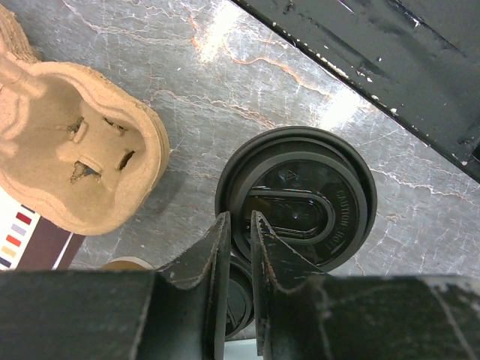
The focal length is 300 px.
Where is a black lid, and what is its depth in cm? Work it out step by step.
Location: (297, 174)
Edges: (218, 185), (376, 207)
Span in the image = √((376 − 218)² + (207 − 185)²) = 160 px
Actual span ≈ 8.4 cm
Depth = focal length × actual span ÷ span in the image = 300 × 8.4 ÷ 160 = 15.8 cm
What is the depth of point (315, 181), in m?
0.147
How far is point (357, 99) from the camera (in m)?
0.232
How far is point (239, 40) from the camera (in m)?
0.225
